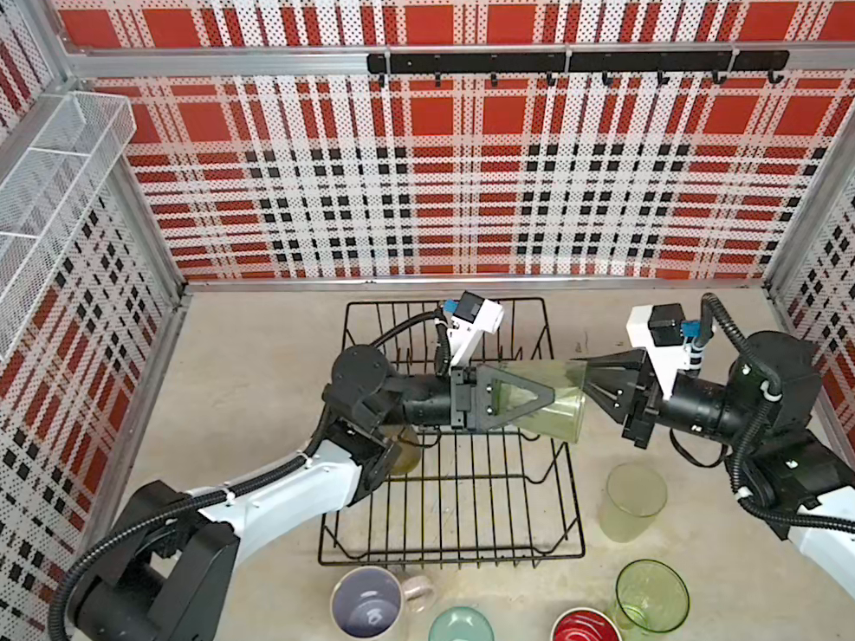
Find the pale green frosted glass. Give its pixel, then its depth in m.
(625, 513), 0.829 m
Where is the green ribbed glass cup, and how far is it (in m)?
(570, 379), 0.682 m
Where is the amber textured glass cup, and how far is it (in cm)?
(406, 459), 94.1 cm
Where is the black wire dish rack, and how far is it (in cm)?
(507, 495), 92.9 cm
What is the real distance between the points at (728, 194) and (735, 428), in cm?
67.0
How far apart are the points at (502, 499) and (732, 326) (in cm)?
53.0
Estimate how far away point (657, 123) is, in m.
1.027
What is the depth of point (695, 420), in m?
0.619
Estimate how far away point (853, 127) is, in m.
0.987
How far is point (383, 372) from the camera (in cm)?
60.4
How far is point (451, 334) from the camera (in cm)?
68.6
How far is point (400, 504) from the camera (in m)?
0.923
